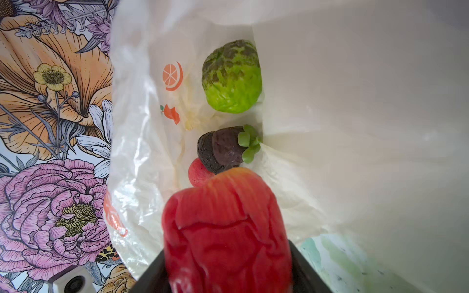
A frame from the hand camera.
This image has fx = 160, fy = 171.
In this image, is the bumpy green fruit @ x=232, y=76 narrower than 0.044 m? no
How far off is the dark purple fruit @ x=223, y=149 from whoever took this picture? about 0.219 m
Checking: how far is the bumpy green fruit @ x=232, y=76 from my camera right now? about 0.164 m
